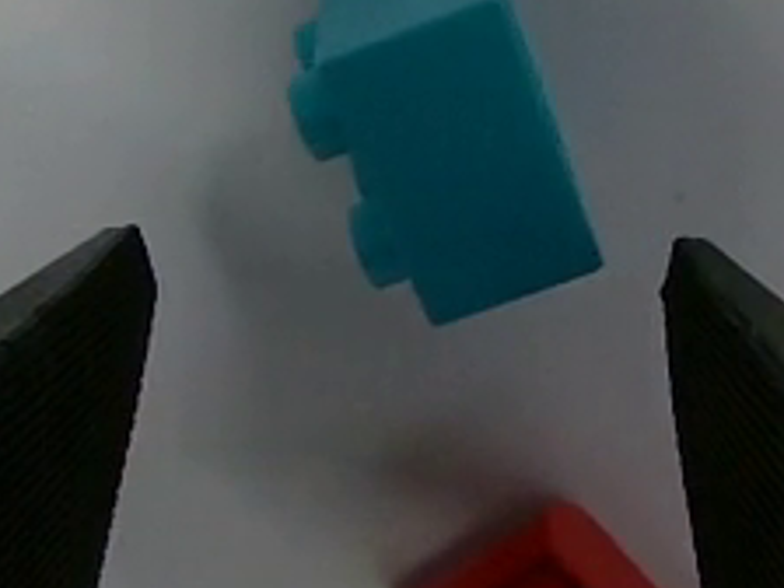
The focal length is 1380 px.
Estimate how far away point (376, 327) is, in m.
0.173
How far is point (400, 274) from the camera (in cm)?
13.9
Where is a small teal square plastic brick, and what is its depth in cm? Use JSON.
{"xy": [414, 85], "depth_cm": 12.9}
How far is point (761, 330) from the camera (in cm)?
11.4
